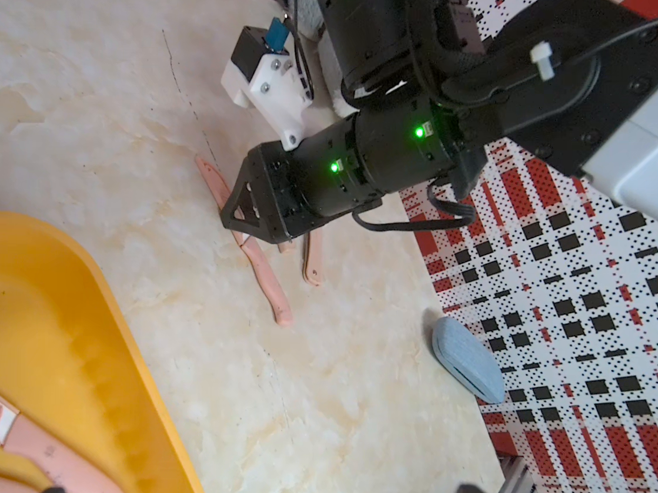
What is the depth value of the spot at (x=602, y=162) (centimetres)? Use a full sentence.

The spot at (x=602, y=162) appears at a camera distance of 21.6 centimetres.

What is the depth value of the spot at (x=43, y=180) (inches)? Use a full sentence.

The camera sees the spot at (x=43, y=180) at a depth of 9.7 inches.

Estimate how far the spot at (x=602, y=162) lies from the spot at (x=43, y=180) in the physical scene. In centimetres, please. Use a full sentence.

The 3D distance between the spot at (x=43, y=180) and the spot at (x=602, y=162) comes to 32.3 centimetres.

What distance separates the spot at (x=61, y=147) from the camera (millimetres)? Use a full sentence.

The distance between the lens and the spot at (x=61, y=147) is 264 millimetres.

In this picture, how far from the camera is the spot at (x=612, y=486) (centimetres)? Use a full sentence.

Seen from the camera, the spot at (x=612, y=486) lies at a depth of 60.2 centimetres.

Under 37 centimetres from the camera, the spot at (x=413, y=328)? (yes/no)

no

